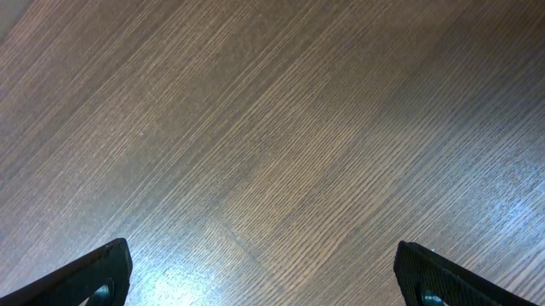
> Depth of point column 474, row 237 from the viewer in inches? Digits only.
9.0
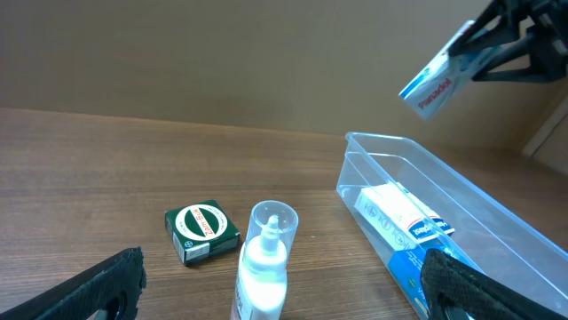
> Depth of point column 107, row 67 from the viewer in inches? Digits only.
19.8
